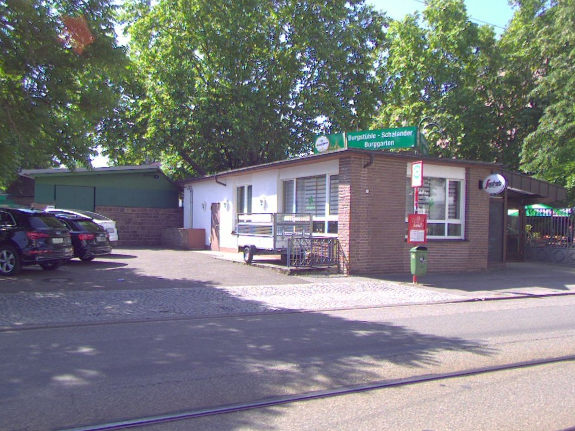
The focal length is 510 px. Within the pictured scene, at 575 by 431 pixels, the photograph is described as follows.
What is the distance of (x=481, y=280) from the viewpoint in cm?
1428

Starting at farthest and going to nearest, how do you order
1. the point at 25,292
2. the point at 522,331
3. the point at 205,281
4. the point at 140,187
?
the point at 140,187 → the point at 205,281 → the point at 25,292 → the point at 522,331

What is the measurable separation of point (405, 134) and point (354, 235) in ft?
11.0

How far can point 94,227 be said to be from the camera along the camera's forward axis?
14.8m

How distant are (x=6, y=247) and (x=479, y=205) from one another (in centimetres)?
1448

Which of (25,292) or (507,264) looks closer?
(25,292)

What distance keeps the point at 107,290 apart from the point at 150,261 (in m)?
5.19

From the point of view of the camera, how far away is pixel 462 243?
17.4 meters

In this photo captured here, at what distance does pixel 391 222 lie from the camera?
15.7 meters

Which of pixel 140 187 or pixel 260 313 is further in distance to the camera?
pixel 140 187

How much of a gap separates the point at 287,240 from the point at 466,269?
19.1ft

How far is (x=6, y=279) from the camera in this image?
10.0 m

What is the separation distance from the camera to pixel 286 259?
1442 centimetres

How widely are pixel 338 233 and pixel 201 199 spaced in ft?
32.4

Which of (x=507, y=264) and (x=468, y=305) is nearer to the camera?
(x=468, y=305)

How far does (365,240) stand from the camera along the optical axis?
1515 centimetres

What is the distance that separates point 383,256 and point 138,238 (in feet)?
46.9

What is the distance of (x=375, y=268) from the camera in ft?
50.3

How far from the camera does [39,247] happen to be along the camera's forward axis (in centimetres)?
1163

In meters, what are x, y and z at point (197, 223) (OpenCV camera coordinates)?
(-4.17, 0.35, 23.04)

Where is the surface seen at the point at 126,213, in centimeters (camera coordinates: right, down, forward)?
(-815, -12, 2500)

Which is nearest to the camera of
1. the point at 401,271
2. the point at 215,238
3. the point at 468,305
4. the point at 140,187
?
the point at 468,305

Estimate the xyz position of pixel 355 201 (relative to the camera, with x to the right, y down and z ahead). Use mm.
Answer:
(1892, -369, 14940)
